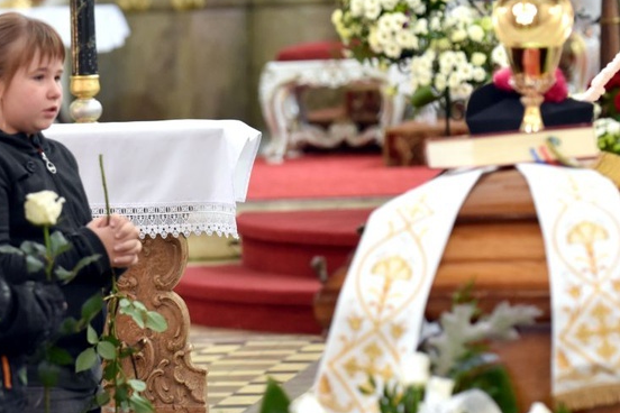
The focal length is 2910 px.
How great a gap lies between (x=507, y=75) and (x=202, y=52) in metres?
18.7

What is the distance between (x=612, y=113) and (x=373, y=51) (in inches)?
112

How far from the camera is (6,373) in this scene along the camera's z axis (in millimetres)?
5016

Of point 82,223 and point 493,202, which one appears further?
point 82,223

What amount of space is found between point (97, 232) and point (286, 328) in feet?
26.7

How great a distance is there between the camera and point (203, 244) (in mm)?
16470

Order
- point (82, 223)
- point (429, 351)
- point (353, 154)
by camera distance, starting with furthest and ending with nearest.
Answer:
point (353, 154), point (82, 223), point (429, 351)

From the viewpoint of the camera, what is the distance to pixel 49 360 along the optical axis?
5.50 meters

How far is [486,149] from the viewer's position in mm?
4713

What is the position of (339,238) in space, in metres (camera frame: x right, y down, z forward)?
(0.14, 0.16, 14.13)

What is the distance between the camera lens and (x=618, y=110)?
11.8m

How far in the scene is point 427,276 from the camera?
4.34 meters

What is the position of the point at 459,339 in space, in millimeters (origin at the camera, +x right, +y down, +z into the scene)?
(209, 185, 4053)

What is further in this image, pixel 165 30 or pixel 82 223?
pixel 165 30

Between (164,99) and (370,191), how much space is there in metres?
6.39

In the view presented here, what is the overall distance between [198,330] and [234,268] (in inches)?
45.8

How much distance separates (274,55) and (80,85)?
15.6 m

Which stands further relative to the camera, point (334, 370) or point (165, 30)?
point (165, 30)

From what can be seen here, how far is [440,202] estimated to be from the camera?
449 centimetres

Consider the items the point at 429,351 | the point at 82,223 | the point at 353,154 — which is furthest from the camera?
the point at 353,154

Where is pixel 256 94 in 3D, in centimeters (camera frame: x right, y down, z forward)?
(-45, -94, 2439)

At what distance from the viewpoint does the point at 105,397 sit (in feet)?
19.9

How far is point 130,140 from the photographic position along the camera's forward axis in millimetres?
8100
